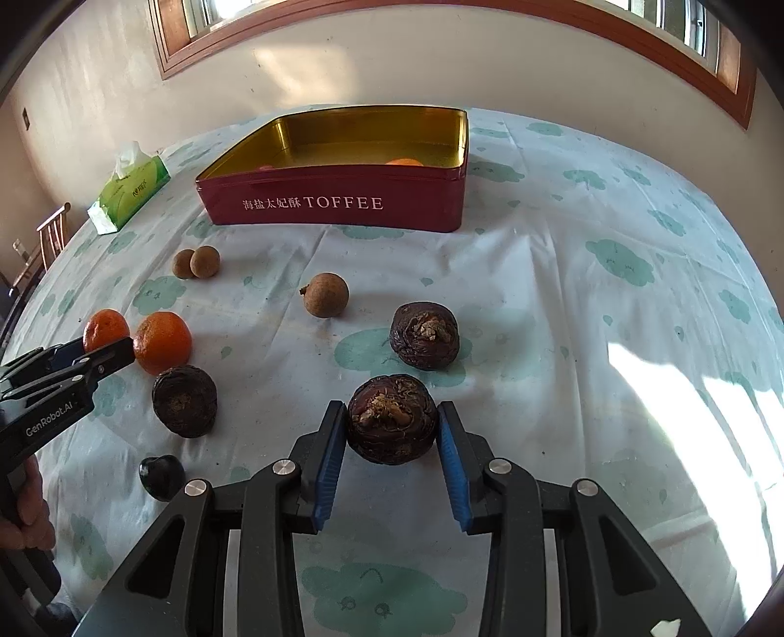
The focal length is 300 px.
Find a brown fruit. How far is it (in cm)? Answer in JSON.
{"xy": [325, 295], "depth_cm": 15.5}
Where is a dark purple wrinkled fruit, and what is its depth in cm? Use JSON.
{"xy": [393, 414], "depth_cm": 10.6}
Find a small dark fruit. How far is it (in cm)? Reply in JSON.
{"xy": [183, 392], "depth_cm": 12.3}
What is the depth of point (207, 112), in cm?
57.0
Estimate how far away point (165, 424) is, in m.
0.12
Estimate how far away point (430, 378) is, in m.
0.15
